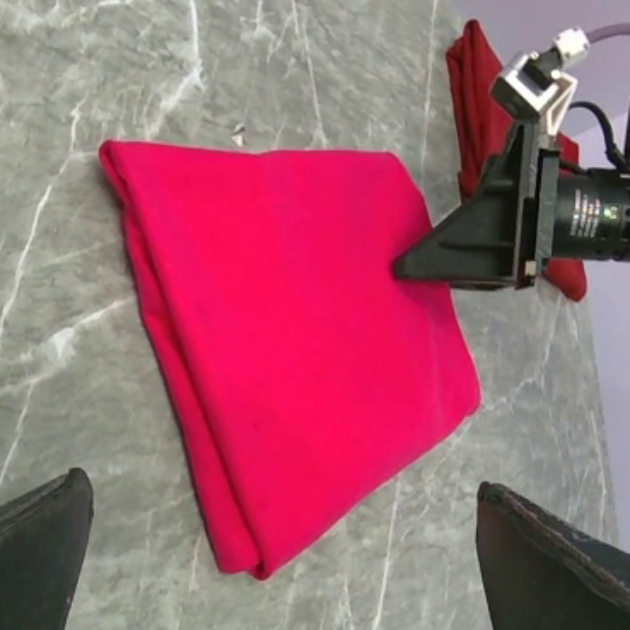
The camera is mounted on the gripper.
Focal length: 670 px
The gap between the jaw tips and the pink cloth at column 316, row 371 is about nine inches.
